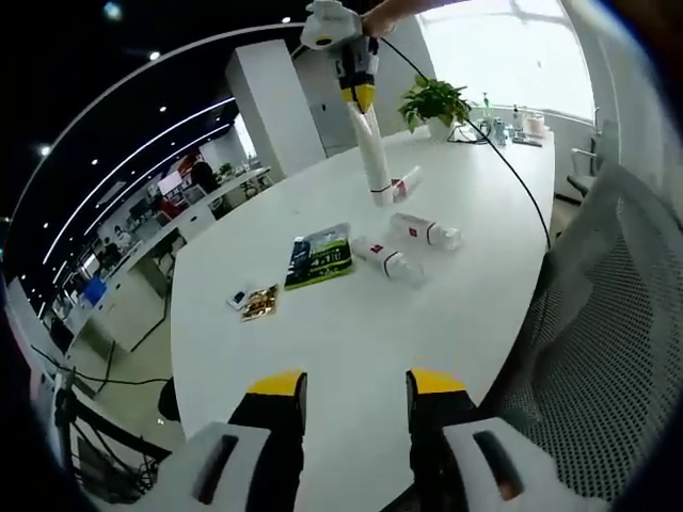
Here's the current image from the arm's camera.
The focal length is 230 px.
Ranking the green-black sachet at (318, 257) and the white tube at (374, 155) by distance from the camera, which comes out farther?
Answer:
The green-black sachet.
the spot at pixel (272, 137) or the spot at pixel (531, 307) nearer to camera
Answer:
The spot at pixel (531, 307).
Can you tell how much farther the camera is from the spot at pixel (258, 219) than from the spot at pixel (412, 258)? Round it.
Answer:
0.37 m.
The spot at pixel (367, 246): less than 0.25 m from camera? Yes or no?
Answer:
No.
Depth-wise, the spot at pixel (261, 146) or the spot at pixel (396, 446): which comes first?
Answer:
The spot at pixel (396, 446).
